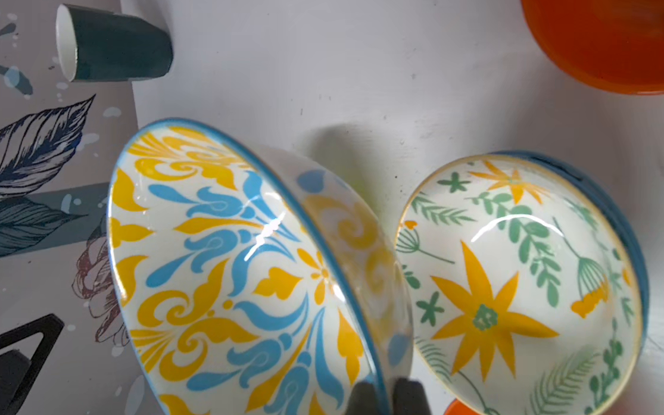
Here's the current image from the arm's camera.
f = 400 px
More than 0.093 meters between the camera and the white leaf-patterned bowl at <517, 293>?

Yep.

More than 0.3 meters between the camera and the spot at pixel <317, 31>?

Yep.

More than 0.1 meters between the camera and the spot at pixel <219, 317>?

Yep.

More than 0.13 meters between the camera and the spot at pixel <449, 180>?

Yep.

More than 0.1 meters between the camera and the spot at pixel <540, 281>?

Yep.

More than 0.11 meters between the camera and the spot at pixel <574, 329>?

Yep.

